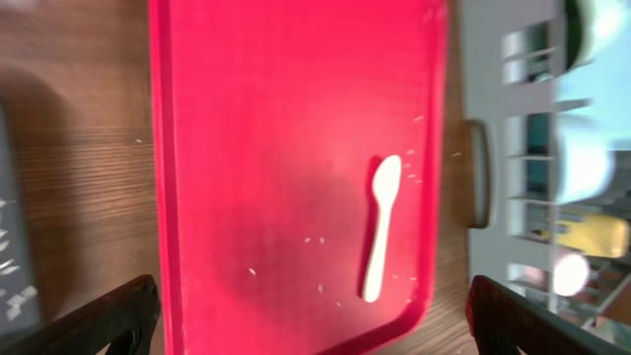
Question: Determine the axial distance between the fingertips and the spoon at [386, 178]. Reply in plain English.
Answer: The spoon at [386, 178] is 23.0 cm ahead.

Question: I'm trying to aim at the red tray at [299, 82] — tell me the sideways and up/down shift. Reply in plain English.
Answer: Roughly 1.4 cm left and 2.4 cm up.

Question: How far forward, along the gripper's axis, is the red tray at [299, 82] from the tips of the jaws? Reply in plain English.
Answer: Roughly 21.9 cm ahead of the tips.

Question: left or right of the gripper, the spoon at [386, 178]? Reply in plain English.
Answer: Right, as far as I can tell.

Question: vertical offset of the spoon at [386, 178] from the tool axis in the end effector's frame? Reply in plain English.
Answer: It's 7.6 cm down in the gripper's frame.

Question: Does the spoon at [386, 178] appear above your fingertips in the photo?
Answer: Yes.

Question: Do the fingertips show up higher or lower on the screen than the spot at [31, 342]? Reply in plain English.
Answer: In the photo, the fingertips appear higher than the spot at [31, 342].

